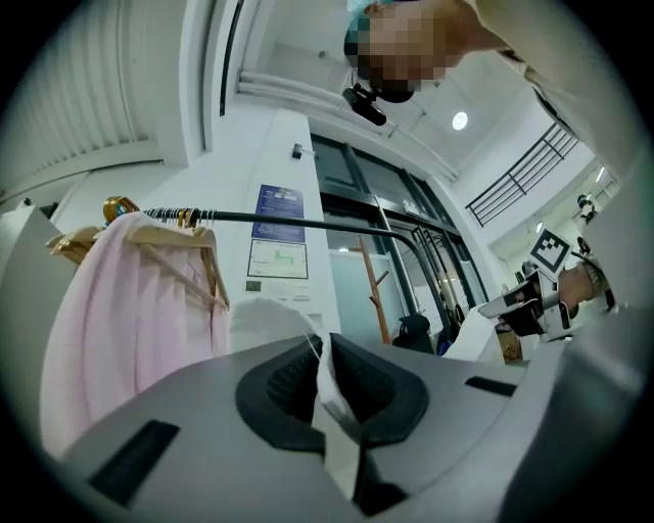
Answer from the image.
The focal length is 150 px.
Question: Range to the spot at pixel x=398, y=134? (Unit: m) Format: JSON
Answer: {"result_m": 2.94}

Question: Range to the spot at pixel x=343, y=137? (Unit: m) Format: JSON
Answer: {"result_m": 2.77}

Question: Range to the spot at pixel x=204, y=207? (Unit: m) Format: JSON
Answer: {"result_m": 0.76}

